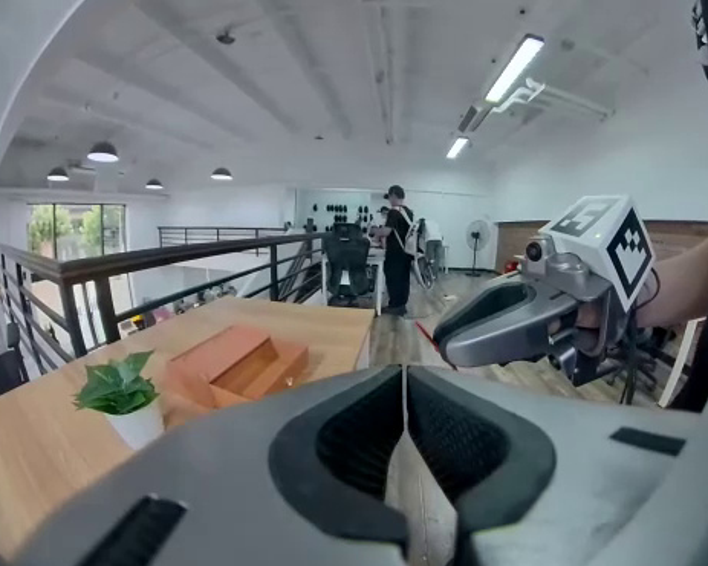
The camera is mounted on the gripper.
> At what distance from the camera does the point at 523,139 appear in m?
around 3.28 meters
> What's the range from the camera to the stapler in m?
I don't see the stapler anywhere in the frame.
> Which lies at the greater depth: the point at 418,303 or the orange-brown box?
the point at 418,303
